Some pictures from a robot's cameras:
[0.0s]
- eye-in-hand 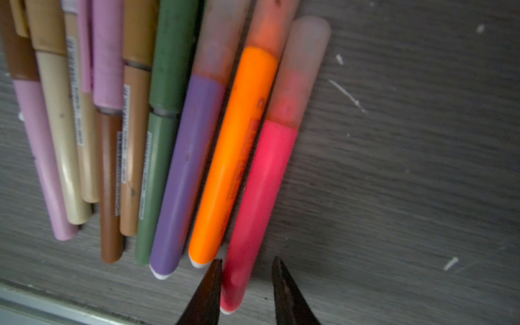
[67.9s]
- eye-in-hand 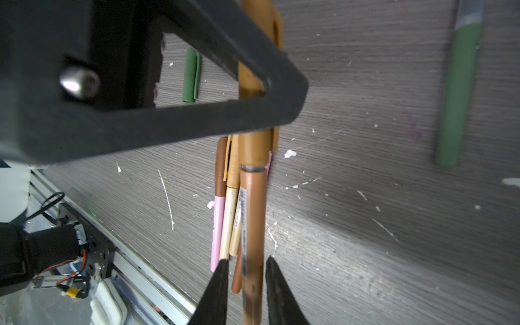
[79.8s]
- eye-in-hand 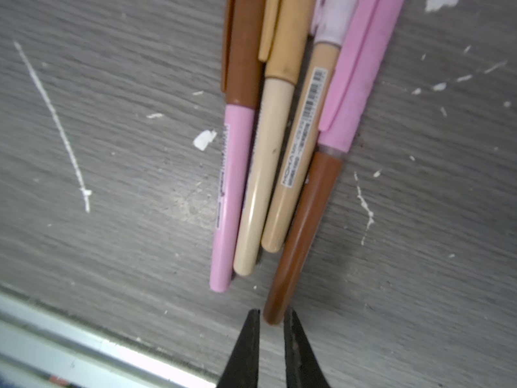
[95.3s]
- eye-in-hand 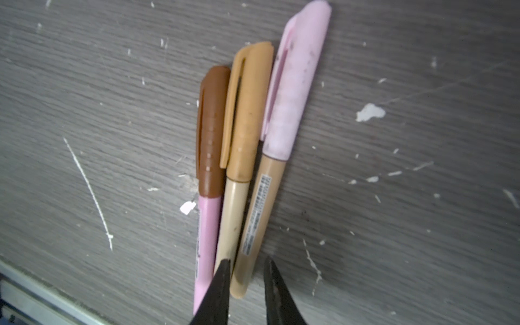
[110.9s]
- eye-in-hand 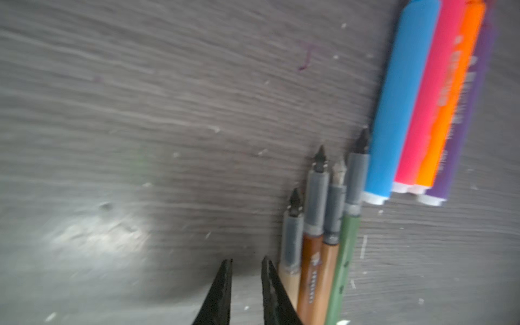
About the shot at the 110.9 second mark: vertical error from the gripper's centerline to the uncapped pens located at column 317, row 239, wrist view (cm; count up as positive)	1.0
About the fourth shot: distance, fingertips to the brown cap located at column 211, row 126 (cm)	6.9
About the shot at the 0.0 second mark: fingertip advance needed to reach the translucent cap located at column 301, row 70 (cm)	1.5
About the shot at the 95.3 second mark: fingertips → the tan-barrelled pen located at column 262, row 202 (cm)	3.5
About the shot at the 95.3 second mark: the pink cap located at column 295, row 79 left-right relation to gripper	right
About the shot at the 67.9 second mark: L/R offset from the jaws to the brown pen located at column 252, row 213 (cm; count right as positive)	0.3
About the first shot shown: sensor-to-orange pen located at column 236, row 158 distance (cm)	7.8
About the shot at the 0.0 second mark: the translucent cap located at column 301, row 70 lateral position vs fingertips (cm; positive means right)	2.1
